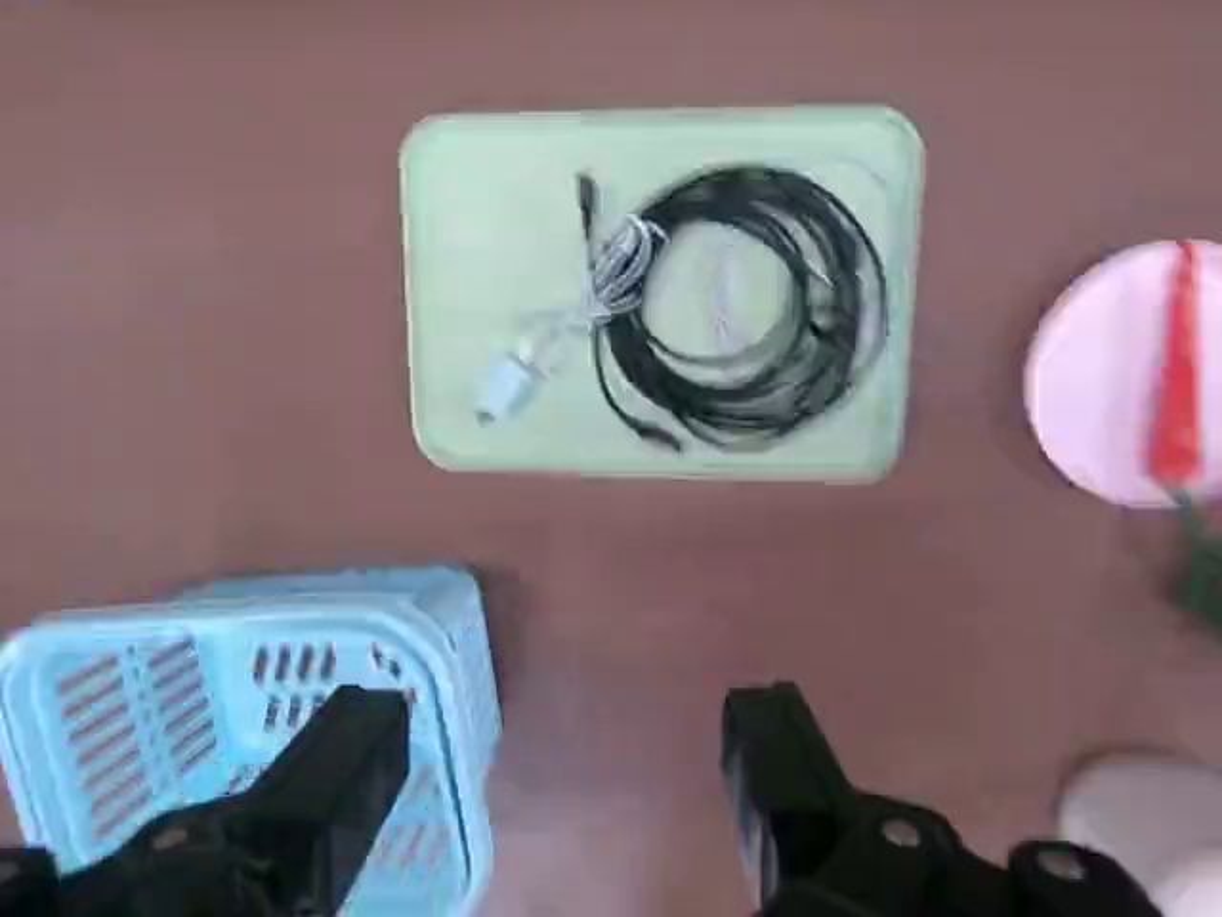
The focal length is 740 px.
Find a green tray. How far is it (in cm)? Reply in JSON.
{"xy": [461, 268], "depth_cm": 57.1}
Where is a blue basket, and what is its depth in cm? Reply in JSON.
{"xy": [231, 707], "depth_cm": 67.0}
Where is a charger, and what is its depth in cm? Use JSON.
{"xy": [512, 383], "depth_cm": 58.5}
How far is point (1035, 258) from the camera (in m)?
0.53
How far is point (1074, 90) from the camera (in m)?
0.51
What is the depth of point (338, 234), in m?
0.58
